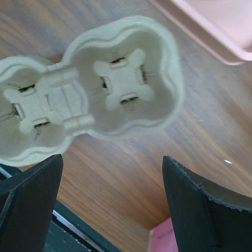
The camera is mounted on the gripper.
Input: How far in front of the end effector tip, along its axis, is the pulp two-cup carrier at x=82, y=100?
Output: around 0.066 metres
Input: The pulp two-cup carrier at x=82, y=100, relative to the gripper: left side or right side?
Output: left
